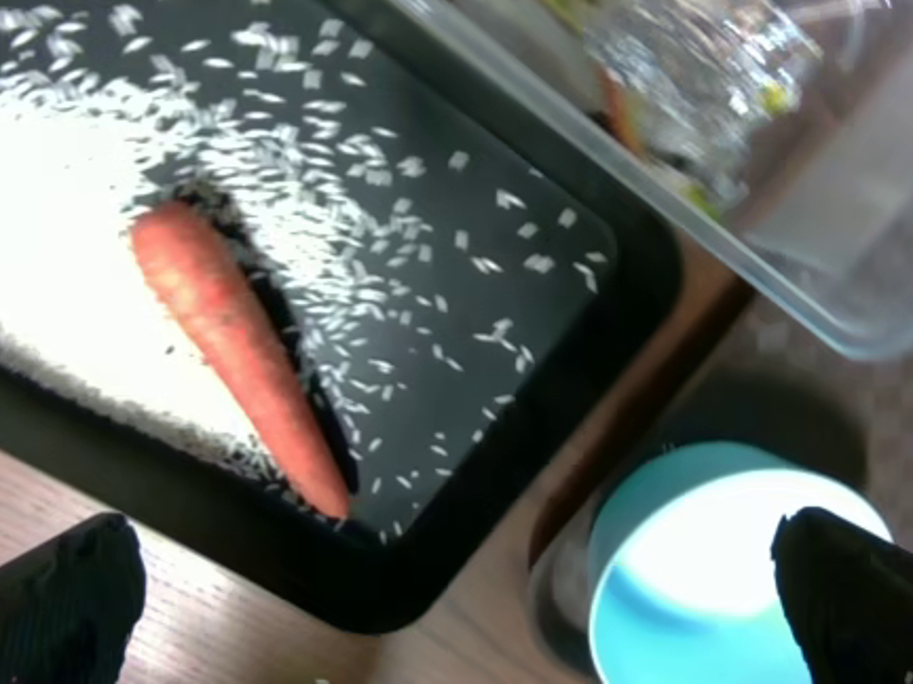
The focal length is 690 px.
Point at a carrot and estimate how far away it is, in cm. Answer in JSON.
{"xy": [191, 273], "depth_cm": 22.4}
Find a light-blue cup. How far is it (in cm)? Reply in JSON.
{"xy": [690, 628], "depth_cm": 30.3}
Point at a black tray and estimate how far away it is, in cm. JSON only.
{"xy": [366, 585], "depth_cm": 27.5}
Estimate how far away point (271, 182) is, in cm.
24.4
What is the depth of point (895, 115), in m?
0.229
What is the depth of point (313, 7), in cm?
23.0
